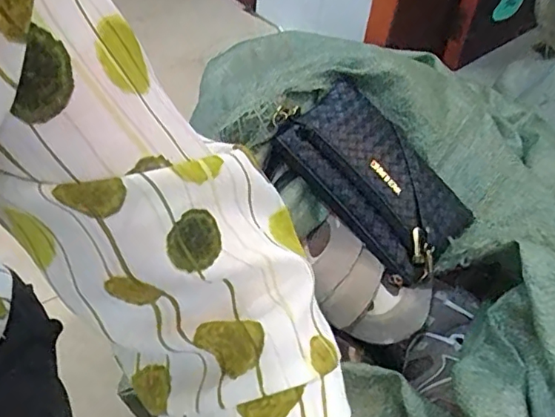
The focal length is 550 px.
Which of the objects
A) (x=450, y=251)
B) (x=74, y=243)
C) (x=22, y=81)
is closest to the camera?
(x=22, y=81)

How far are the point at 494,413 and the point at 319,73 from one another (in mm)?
385

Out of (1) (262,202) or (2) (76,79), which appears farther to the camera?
(1) (262,202)

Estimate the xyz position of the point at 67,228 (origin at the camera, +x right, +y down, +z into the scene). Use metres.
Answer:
(-0.086, 0.008, 0.224)

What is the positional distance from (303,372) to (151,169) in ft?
0.333

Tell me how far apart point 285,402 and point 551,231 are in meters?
0.455

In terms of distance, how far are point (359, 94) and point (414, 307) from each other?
0.237 meters

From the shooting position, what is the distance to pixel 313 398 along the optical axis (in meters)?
0.224

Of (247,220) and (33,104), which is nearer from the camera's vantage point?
(33,104)

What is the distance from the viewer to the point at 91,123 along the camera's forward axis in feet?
0.657

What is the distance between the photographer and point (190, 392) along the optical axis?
0.795ft

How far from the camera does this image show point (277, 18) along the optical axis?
1.674 m

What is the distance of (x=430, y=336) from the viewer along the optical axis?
0.602 meters

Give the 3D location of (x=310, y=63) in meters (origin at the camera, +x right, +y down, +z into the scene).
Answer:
(0.039, -0.172, 0.650)

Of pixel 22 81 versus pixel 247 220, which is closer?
pixel 22 81

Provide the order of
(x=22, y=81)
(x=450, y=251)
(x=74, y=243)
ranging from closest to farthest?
(x=22, y=81), (x=74, y=243), (x=450, y=251)

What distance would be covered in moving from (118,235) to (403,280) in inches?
16.16

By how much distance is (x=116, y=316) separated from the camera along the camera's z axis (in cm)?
24.1

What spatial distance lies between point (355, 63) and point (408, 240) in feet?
0.663

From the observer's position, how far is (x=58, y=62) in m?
0.189

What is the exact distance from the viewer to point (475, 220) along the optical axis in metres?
0.608

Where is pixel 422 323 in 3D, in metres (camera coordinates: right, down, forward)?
(0.155, 0.123, 0.582)

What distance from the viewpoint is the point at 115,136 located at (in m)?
0.206
